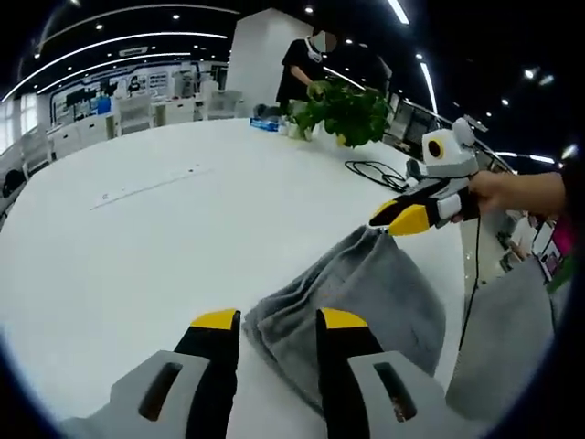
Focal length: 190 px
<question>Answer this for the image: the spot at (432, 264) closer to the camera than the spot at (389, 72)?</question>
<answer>yep</answer>
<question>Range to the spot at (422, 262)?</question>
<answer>29.0 centimeters.</answer>
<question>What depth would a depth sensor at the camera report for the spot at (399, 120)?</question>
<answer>Somewhere near 490.7 centimeters.</answer>
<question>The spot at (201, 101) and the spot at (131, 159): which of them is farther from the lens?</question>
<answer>The spot at (201, 101) sits farther back.</answer>
